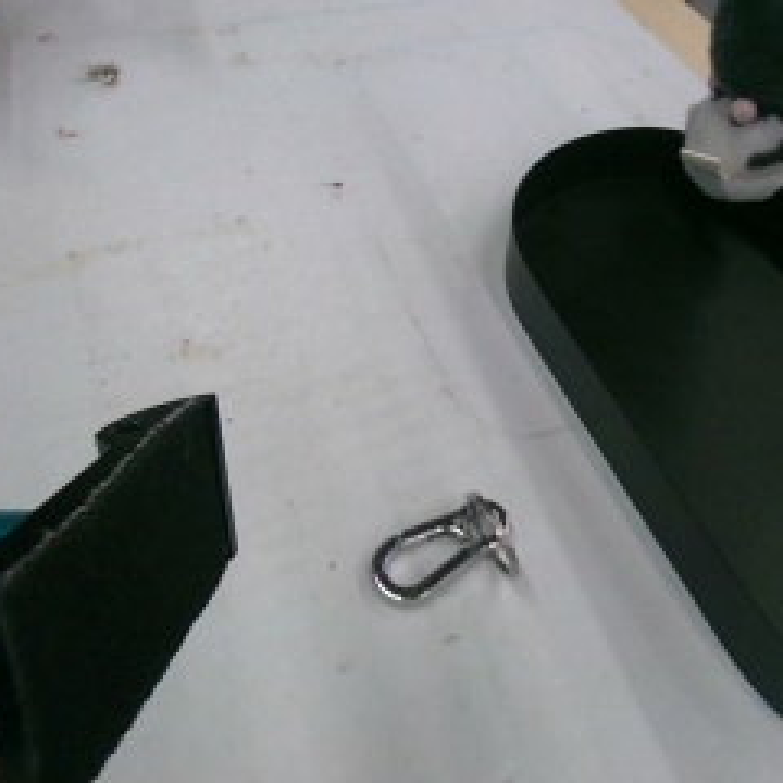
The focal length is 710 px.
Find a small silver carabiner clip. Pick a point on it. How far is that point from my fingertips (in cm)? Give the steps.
Where the fingertips would meet: at (545, 445), depth ≈ 11.2 cm
Small silver carabiner clip: at (477, 526), depth ≈ 23.5 cm
Ahead = object depth - fingertip depth = 23.5 - 11.2 = 12.3 cm
Right of the fingertips ≈ -1.2 cm
Down from the fingertips ≈ 3.6 cm
Straight-line distance = √(ahead² + right² + down²) = √(12.3² + (-1.2)² + 3.6²) = 12.9 cm
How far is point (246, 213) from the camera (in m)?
0.32
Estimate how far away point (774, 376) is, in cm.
29.7
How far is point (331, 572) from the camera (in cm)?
22.8
